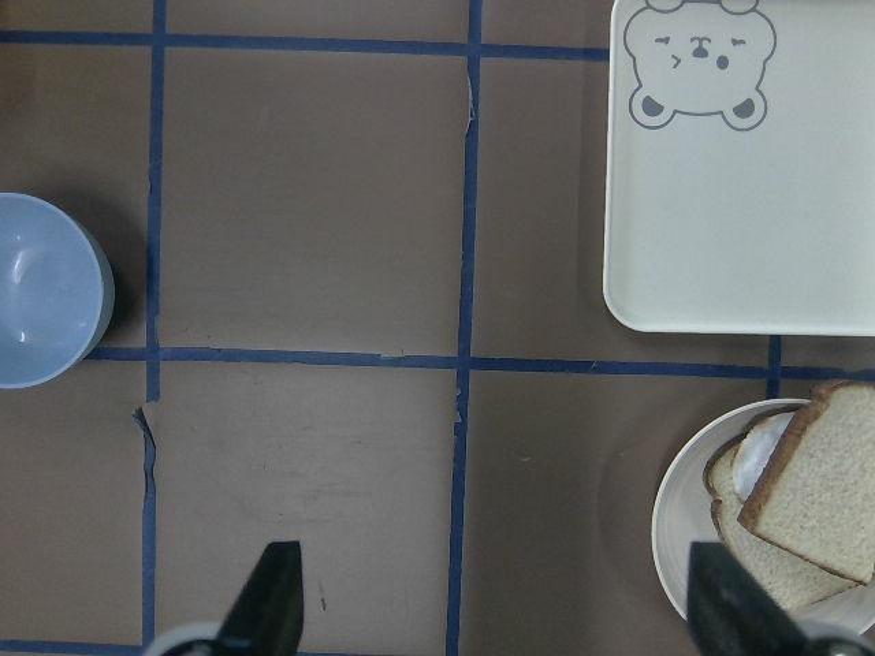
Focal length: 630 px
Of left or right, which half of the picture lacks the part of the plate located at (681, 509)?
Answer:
left
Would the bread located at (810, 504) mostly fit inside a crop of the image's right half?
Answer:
yes
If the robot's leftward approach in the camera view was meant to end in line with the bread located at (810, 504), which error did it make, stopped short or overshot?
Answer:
overshot
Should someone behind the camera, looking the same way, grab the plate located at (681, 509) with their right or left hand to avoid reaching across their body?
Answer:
right
